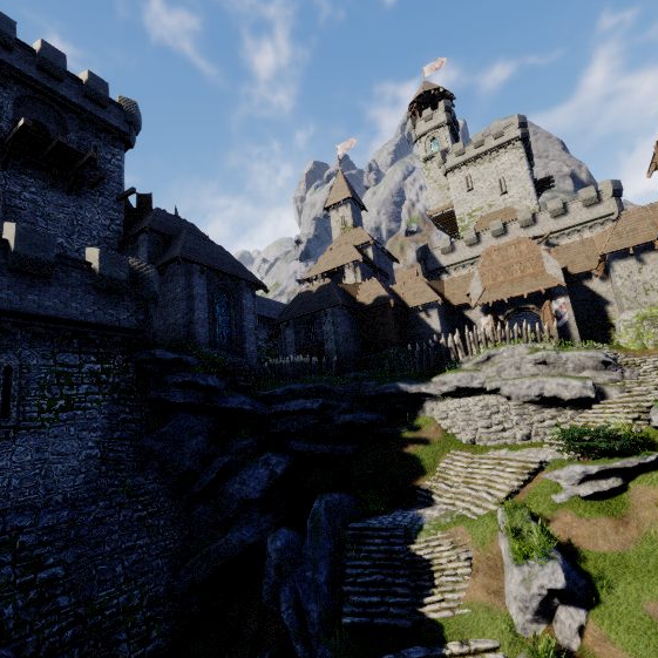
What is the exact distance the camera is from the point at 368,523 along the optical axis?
50.7 ft

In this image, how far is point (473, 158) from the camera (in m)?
52.0

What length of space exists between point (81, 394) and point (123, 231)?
14428 mm

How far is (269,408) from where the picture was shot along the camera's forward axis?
67.3 ft

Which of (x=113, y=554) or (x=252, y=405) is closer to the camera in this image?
(x=113, y=554)

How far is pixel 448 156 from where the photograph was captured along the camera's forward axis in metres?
54.0

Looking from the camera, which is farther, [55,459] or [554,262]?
[554,262]

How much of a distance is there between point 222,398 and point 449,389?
12.7 m

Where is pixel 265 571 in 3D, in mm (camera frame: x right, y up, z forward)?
(-2431, -9383, 14252)

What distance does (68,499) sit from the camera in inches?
568

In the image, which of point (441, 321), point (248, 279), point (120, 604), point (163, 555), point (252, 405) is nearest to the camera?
point (120, 604)

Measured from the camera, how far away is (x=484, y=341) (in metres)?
23.9

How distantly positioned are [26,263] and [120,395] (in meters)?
6.39

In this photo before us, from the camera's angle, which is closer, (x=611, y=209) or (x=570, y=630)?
(x=570, y=630)

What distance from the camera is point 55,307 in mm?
15353

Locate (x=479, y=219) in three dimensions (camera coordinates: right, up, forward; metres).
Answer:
(20.07, 14.49, 50.31)

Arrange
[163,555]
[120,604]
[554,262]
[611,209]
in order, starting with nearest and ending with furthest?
[120,604]
[163,555]
[554,262]
[611,209]

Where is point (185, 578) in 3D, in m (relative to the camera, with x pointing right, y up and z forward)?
(-6.21, -10.88, 16.09)

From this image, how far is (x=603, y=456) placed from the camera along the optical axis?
13.4 meters

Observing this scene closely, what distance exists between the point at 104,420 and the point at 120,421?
1.98 feet

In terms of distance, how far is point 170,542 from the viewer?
16.5 metres

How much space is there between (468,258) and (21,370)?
4319 centimetres

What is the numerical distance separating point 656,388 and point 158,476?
23.5m
